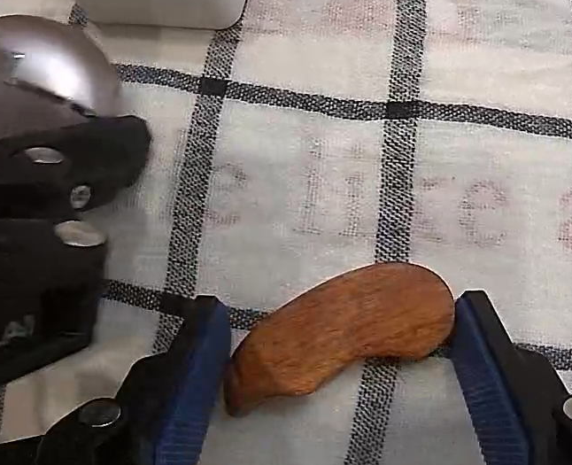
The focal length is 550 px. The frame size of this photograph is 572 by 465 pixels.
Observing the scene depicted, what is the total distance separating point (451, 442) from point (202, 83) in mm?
112

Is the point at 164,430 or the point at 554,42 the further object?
the point at 554,42

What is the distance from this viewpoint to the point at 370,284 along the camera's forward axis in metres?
0.116

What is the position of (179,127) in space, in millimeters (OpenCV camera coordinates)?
(-29, -28, 143)

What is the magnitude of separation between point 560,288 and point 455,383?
34mm

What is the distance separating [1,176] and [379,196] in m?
0.086

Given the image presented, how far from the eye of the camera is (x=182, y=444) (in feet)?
0.291

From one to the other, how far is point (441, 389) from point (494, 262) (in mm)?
33

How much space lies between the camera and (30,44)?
12.1 centimetres

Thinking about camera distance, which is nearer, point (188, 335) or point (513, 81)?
point (188, 335)

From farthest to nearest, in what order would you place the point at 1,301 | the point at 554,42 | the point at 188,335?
the point at 554,42 > the point at 188,335 > the point at 1,301

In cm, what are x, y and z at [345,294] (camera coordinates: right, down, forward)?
(1.3, 1.3, 11.6)

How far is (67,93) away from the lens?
0.387 feet

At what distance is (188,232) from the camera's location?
13.7cm

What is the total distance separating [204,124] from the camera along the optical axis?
0.142 metres

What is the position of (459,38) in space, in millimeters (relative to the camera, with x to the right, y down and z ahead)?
(46, -52, 135)

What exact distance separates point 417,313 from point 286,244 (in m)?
0.037

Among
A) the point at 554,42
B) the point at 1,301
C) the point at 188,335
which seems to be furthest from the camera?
the point at 554,42

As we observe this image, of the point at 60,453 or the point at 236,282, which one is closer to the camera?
the point at 60,453

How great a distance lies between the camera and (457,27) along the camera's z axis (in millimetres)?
136

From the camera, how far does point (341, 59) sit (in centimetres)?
13.9

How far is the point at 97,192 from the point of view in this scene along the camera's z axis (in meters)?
0.113

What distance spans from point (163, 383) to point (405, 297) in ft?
0.175
